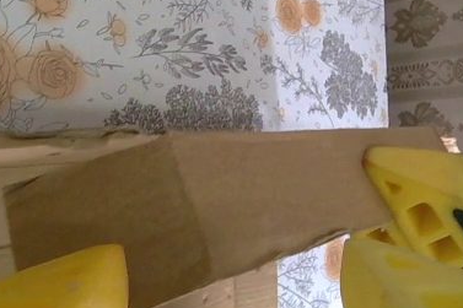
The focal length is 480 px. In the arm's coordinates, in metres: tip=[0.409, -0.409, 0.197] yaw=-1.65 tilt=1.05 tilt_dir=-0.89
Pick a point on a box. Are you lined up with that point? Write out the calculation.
Box: at (204, 206)
Where the gripper would land, going straight down: (196, 260)
Offset right in the image ≈ 0.006 m
Offset up in the image ≈ 0.011 m
Image right, in the arm's axes = (cos(yaw), sin(yaw)) = (cos(-1.65), sin(-1.65)) = (-0.079, -0.997)
Image up, in the arm's axes = (-sin(yaw), cos(yaw)) = (0.997, -0.079)
Move = offset right × image right + offset up × image up = 0.006 × (-0.079, -0.997) + 0.011 × (0.997, -0.079) = (0.010, -0.007) m
Target = tip + move = (0.409, -0.409) + (0.010, -0.007) = (0.419, -0.416) m
Length of the move = √(0.010² + (-0.007)²) = 0.012 m
Lined up (within 0.02 m)? 0.012 < 0.02, so yes
